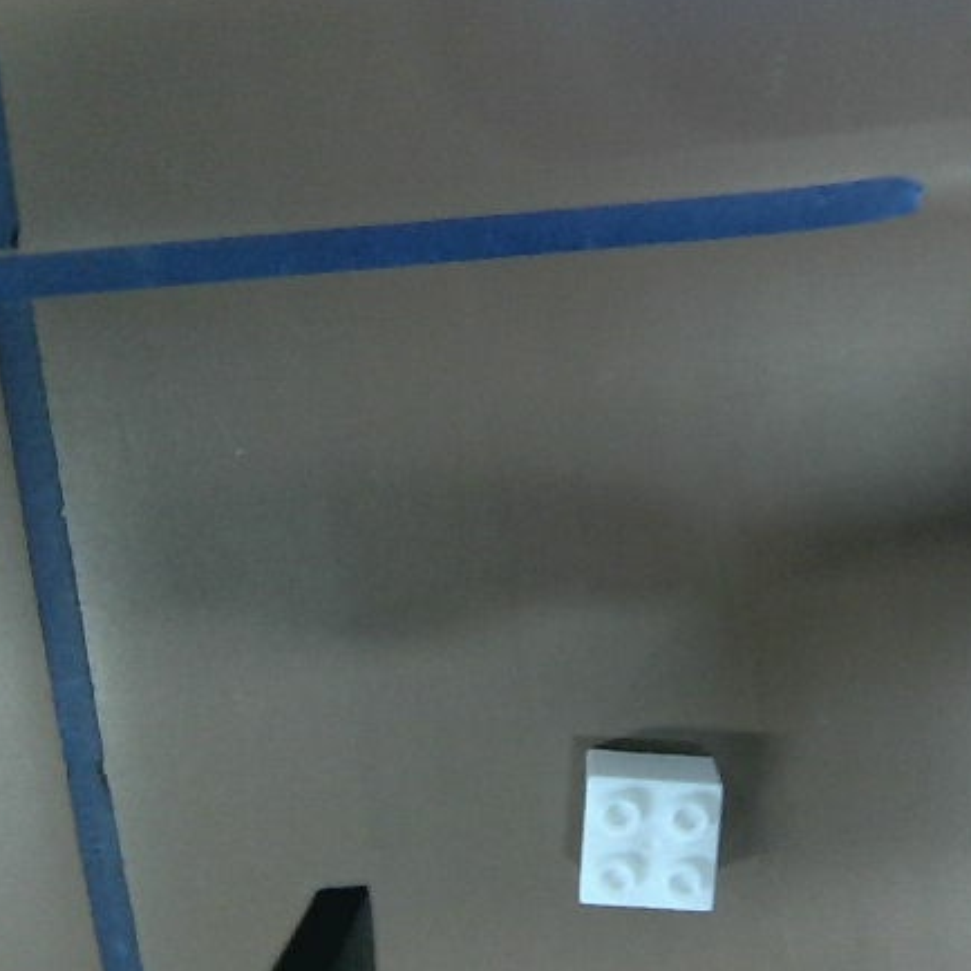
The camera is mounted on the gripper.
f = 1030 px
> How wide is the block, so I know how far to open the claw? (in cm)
about 3.1 centimeters
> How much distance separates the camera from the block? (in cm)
about 23.9 centimeters
